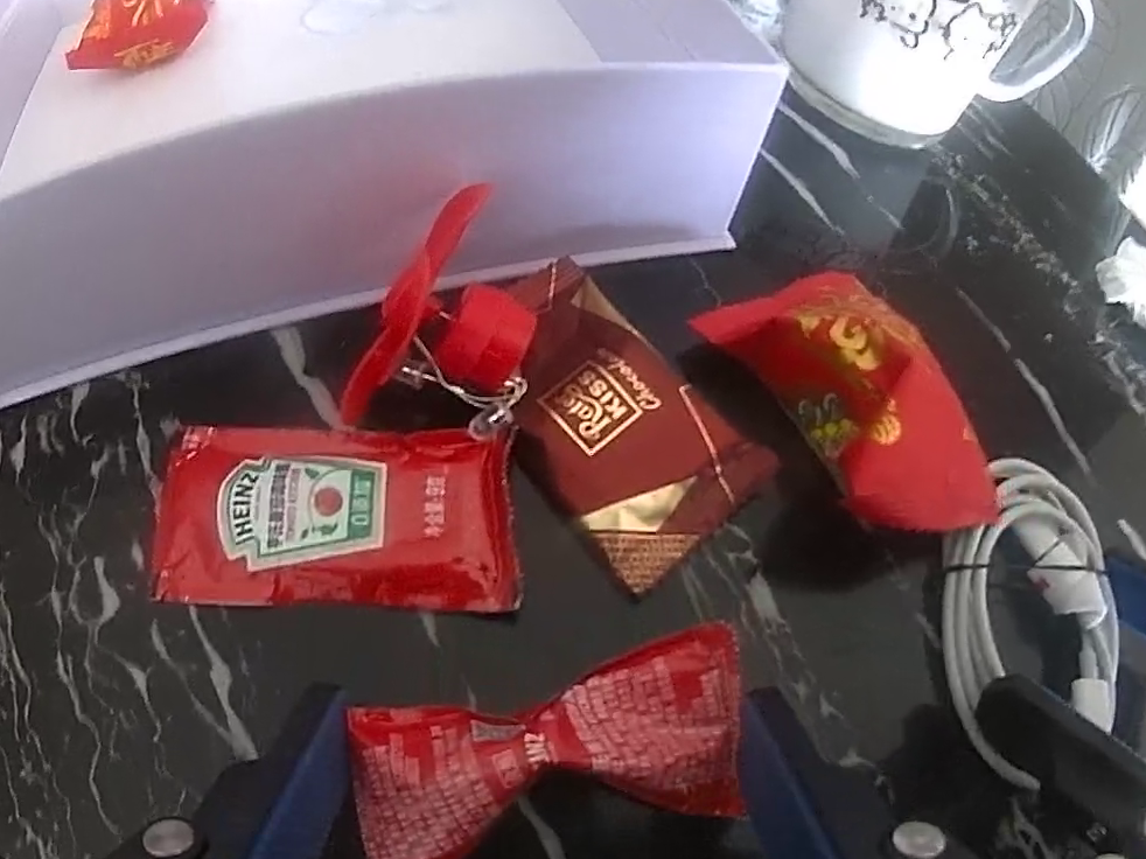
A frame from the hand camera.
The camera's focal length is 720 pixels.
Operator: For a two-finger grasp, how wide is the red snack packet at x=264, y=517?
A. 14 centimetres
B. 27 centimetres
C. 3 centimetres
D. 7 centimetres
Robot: C
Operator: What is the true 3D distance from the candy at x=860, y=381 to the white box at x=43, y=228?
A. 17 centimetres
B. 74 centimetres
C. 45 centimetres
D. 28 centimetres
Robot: A
